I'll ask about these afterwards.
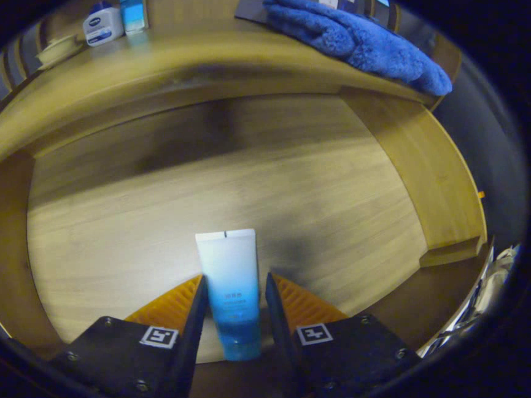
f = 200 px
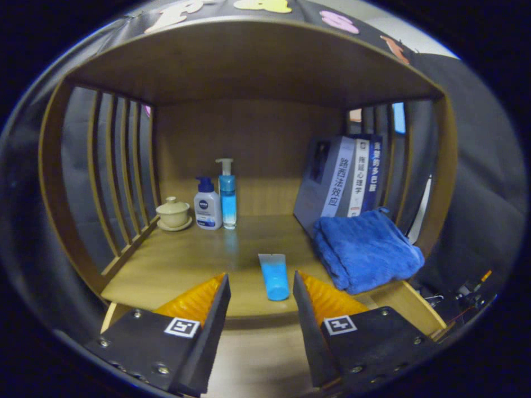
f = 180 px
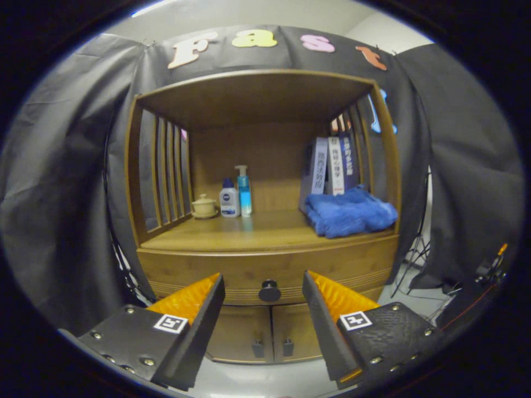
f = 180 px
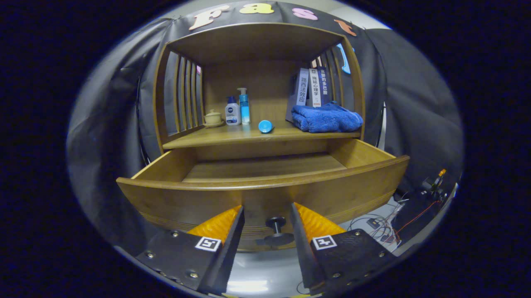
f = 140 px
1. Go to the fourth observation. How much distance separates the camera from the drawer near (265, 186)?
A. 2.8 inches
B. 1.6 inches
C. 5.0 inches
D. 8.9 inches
C
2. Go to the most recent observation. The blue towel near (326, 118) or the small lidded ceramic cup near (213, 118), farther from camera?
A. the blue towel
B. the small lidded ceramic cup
B
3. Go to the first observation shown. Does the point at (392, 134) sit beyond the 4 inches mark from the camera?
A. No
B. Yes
B
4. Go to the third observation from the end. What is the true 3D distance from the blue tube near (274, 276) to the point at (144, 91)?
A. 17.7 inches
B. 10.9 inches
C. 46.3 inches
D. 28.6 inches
A
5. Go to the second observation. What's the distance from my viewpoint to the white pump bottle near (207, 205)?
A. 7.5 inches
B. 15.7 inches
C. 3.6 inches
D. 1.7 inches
B
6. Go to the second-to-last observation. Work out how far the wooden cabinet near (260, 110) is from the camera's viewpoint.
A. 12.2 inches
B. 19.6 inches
B
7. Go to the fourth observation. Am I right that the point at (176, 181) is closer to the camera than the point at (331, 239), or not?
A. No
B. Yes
A
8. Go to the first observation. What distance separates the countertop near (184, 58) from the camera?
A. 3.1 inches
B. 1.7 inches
A
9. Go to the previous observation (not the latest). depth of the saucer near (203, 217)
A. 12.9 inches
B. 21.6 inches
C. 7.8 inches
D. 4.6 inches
B
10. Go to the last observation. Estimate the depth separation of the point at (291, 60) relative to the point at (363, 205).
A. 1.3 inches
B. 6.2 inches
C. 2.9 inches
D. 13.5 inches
D
